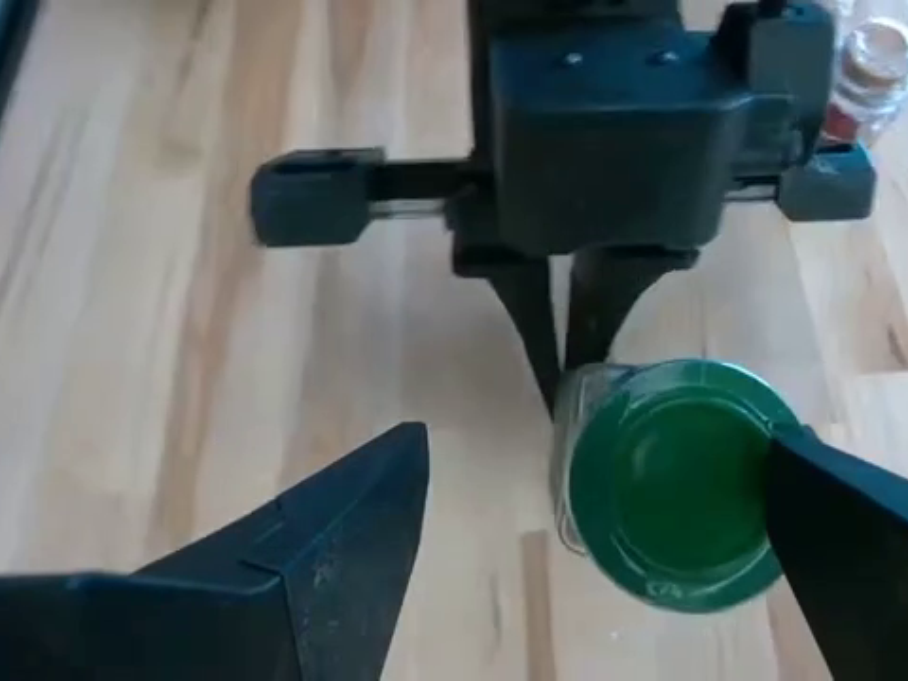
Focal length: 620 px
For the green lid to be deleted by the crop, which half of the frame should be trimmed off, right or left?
right
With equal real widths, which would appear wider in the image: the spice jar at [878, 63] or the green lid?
the green lid
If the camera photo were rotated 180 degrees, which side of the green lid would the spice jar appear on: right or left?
left
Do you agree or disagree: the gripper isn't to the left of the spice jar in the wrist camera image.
disagree
